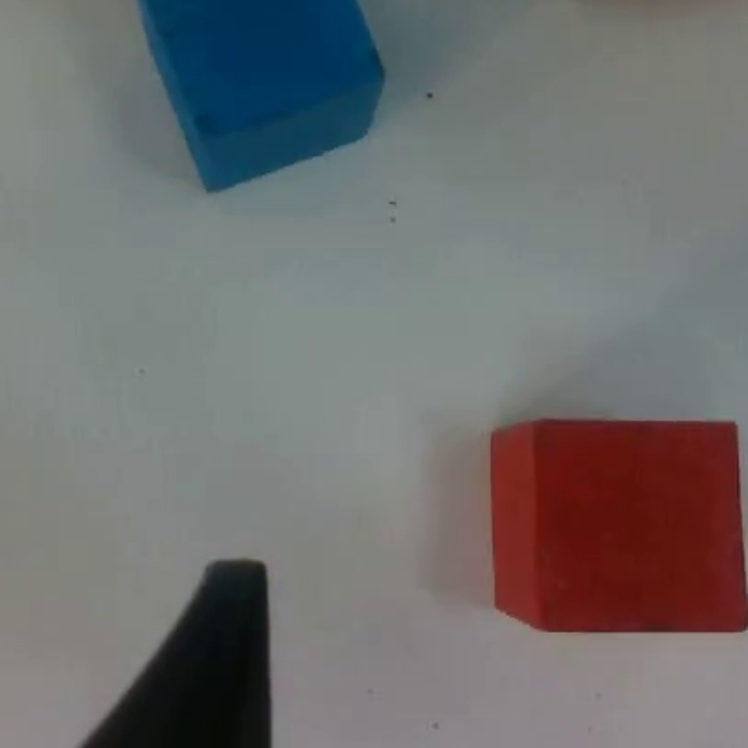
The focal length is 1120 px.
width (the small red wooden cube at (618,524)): 6.5 cm
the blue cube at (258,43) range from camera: 27.9 cm
